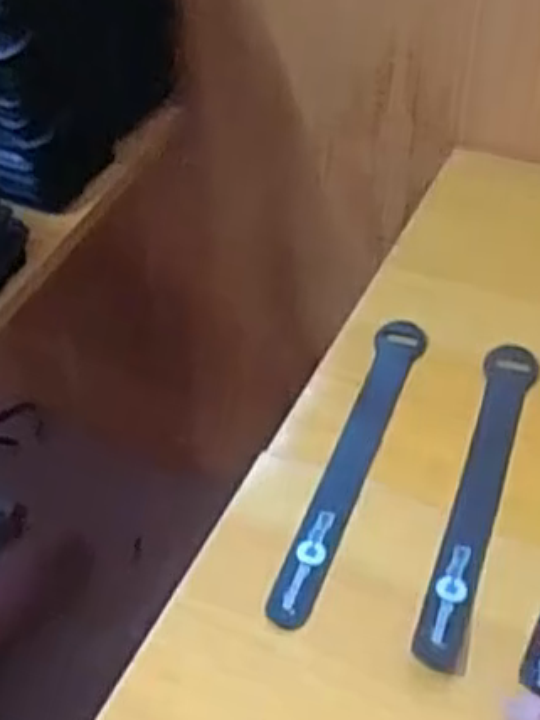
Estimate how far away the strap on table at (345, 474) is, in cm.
50.5
